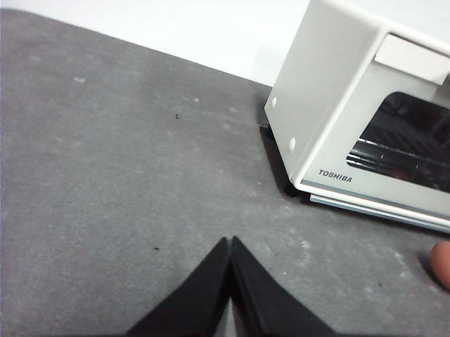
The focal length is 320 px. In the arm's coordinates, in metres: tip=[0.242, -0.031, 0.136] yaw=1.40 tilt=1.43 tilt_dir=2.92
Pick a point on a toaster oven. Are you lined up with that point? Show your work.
Toaster oven: at (356, 108)
Spot straight below the gripper: below the image
Offset right in the image ~ 0.119 m
Offset up in the image ~ 0.202 m
Image right, in the arm's axes = (cos(yaw), sin(yaw)) = (cos(1.40), sin(1.40)) = (0.170, 0.985)
Image up, in the arm's axes = (-sin(yaw), cos(yaw)) = (-0.985, 0.170)
Move = offset right * image right + offset up * image up = 0.119 * (0.170, 0.985) + 0.202 * (-0.985, 0.170) = (-0.179, 0.152) m
New position = tip + move = (0.242, -0.031) + (-0.179, 0.152) = (0.063, 0.121) m
Length of the move = sqrt((-0.179)**2 + 0.152**2) = 0.235 m
Lined up (within 0.02 m)? 0.235 >= 0.02, so no
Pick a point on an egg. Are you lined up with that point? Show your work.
Egg: at (438, 263)
Spot straight below the gripper: below the image
Offset right in the image ~ 0.272 m
Offset up in the image ~ 0.161 m
Image right, in the arm's axes = (cos(yaw), sin(yaw)) = (cos(1.40), sin(1.40)) = (0.170, 0.985)
Image up, in the arm's axes = (-sin(yaw), cos(yaw)) = (-0.985, 0.170)
Move = offset right * image right + offset up * image up = 0.272 * (0.170, 0.985) + 0.161 * (-0.985, 0.170) = (-0.112, 0.295) m
New position = tip + move = (0.242, -0.031) + (-0.112, 0.295) = (0.130, 0.264) m
Length of the move = sqrt((-0.112)**2 + 0.295**2) = 0.316 m
Lined up (within 0.02 m)? 0.316 >= 0.02, so no
